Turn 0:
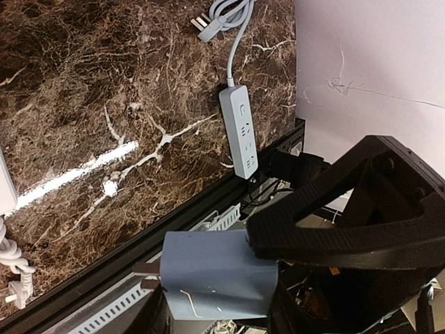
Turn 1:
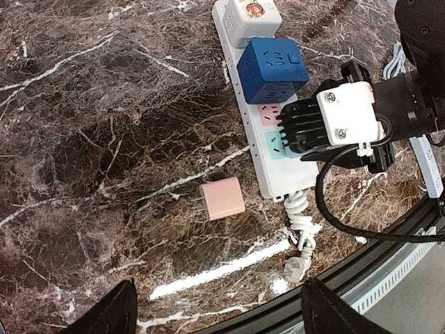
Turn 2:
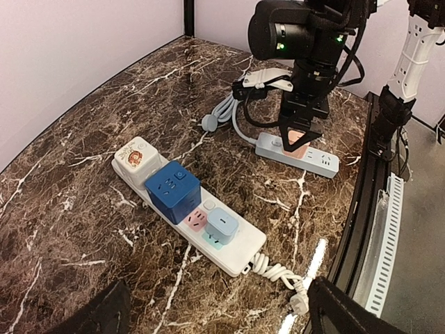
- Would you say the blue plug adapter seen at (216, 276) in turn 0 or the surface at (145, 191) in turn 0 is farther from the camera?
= surface at (145, 191) in turn 0
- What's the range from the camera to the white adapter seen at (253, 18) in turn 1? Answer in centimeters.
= 23.9
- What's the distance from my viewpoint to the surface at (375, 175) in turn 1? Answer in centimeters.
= 35.5
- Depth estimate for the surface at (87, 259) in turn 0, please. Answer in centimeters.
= 25.9
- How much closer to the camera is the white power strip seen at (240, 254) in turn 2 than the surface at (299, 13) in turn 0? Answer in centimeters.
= 19.9
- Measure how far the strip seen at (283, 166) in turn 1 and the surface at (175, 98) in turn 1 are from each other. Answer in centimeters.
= 16.0
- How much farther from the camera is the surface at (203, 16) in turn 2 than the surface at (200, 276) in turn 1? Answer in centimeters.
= 54.4
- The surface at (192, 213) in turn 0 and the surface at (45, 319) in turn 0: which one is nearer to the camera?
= surface at (45, 319) in turn 0
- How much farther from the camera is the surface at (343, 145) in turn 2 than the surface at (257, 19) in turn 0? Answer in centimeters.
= 12.6
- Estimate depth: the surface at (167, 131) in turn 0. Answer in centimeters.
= 30.9
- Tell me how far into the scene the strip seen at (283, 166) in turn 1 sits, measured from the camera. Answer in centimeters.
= 28.0
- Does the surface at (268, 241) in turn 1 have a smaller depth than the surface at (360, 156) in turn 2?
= Yes.
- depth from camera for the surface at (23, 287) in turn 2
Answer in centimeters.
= 28.7
